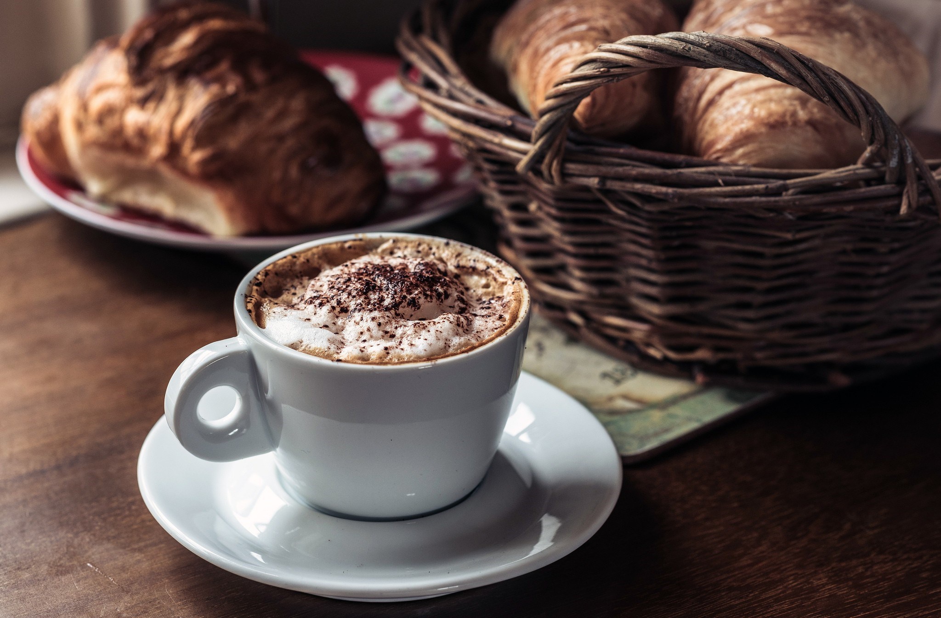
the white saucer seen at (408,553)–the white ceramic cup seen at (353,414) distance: 2 inches
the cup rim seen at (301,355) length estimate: 3 inches
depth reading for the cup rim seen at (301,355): 14 inches
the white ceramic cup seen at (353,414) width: 4 inches
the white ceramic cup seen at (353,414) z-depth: 14 inches
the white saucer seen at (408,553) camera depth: 14 inches
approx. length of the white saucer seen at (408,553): 5 inches
